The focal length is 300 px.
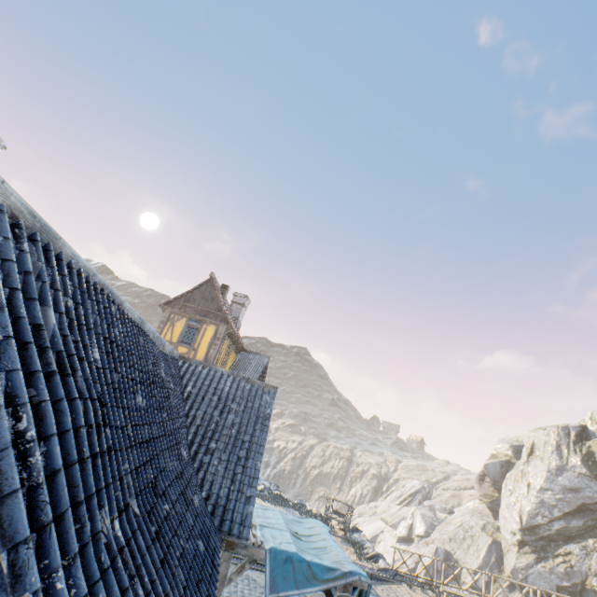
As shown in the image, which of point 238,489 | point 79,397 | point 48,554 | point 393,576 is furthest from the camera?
point 393,576

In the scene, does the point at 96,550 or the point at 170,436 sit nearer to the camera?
the point at 96,550

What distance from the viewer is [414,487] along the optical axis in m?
47.3

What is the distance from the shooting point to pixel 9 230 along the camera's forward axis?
202 cm

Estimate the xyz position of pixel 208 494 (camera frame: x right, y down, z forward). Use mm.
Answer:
(-1819, 3967, 6031)

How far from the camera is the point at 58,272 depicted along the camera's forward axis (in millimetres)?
2623

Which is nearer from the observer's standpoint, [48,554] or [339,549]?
[48,554]

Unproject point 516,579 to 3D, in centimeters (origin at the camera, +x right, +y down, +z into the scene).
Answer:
(1894, 2445, 2595)

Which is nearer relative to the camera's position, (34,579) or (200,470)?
(34,579)

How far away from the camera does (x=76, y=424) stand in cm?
205

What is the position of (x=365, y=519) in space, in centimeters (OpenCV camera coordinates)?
(1054, 3485, 4716)

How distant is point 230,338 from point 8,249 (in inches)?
742

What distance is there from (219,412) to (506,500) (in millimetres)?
38072

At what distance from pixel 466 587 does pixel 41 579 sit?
76.2 feet

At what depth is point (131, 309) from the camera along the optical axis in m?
4.61

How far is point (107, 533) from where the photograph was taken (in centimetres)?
202

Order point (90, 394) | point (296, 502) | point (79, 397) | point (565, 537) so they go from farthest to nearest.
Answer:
point (565, 537) > point (296, 502) > point (90, 394) > point (79, 397)

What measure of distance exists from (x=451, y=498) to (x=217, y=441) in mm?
63428

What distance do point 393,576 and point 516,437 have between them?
32.5m

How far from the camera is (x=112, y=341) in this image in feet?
11.2

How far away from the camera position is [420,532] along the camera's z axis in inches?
1462

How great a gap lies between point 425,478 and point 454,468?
19.8m

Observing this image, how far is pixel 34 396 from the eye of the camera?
1.75m
